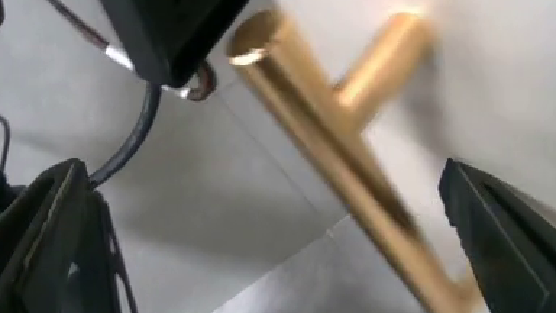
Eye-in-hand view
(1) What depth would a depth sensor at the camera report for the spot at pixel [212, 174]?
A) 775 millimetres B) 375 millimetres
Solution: A)
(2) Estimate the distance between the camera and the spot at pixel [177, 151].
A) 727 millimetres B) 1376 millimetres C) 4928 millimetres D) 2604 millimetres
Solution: A)
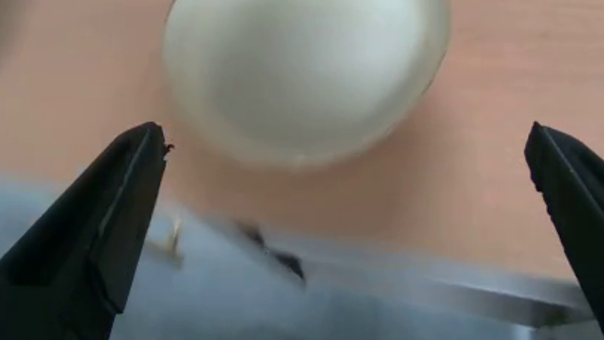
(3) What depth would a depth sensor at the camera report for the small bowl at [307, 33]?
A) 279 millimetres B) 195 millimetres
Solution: A)
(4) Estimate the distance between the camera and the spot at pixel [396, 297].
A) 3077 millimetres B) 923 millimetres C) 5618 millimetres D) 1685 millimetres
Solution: B)
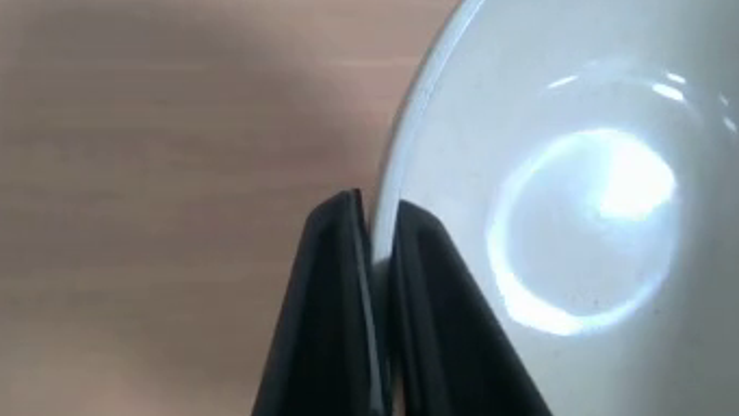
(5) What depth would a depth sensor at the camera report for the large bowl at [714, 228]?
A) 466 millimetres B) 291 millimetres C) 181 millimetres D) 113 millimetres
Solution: C)
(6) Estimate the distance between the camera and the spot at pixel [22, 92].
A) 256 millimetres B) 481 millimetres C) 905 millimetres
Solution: A)
